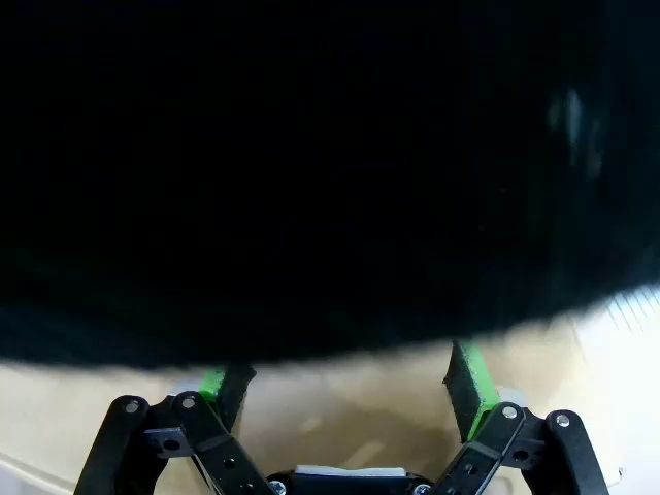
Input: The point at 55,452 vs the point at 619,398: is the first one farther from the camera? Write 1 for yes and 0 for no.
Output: 0
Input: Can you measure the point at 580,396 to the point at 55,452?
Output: 16.1 inches.
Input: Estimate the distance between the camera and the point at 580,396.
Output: 9.3 inches.
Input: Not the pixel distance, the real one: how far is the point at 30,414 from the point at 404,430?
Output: 11.6 inches.
